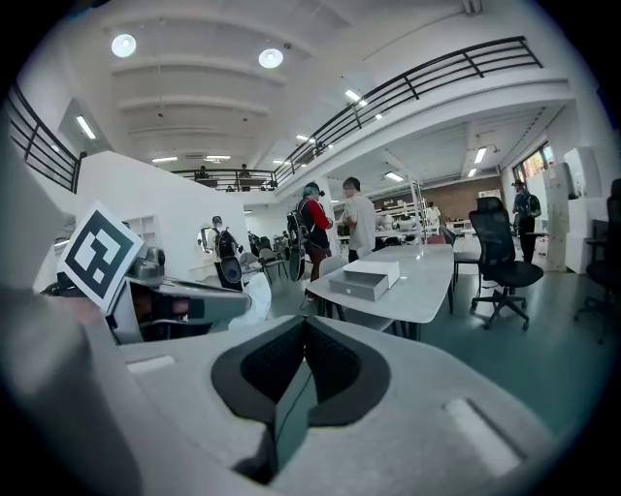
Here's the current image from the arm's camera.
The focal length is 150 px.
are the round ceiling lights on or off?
the round ceiling lights are on.
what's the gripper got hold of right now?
it doesn't seem to be holding anything.
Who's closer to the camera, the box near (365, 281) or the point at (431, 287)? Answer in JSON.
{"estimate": "point at (431, 287)"}
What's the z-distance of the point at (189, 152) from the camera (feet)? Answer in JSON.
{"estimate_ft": 15.8}
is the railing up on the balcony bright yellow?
no, it's black
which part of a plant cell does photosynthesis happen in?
the chloroplasts
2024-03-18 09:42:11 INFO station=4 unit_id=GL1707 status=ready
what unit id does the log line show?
GL1707
